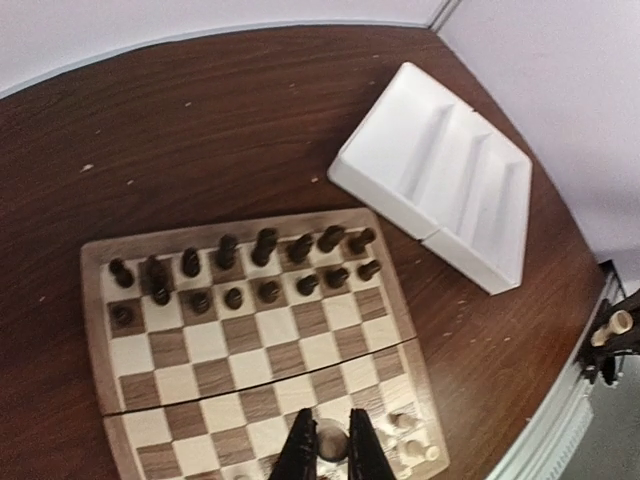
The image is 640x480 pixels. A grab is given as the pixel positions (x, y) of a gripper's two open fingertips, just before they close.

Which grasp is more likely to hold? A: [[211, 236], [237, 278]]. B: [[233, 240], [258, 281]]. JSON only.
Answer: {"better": "A", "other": "blocked"}

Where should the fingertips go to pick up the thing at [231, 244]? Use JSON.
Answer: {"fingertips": [[212, 234], [239, 279]]}

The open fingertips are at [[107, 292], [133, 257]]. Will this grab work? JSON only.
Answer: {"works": true}

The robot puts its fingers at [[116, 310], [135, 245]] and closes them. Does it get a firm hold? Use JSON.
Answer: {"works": true}

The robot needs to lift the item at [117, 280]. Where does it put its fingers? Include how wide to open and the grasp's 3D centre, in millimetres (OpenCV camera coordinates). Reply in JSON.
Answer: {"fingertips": [[123, 249], [124, 303]], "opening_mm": 46, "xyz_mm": [-165, 21, 235]}

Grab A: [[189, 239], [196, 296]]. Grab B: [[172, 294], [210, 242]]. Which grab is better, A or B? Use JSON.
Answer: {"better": "A", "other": "blocked"}

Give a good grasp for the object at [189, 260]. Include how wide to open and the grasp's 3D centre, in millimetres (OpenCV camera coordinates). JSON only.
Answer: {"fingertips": [[174, 285], [207, 250]], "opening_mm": 40, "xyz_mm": [-112, 14, 256]}

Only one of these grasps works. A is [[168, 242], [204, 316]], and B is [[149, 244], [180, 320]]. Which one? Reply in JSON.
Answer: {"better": "B", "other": "slips"}

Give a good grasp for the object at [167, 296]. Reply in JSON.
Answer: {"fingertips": [[143, 290], [174, 273]]}

